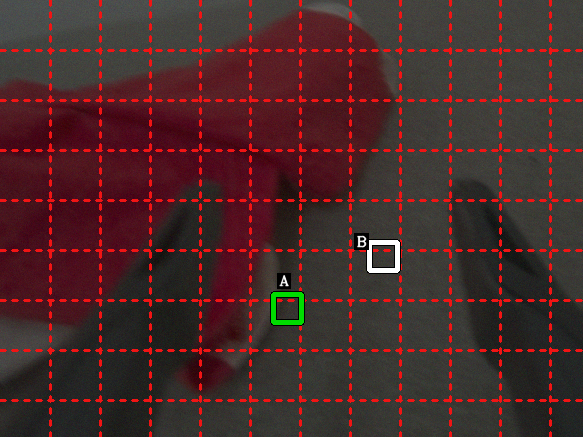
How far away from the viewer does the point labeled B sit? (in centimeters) 18.4
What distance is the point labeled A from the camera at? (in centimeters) 18.3
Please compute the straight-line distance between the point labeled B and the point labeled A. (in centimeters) 3.5
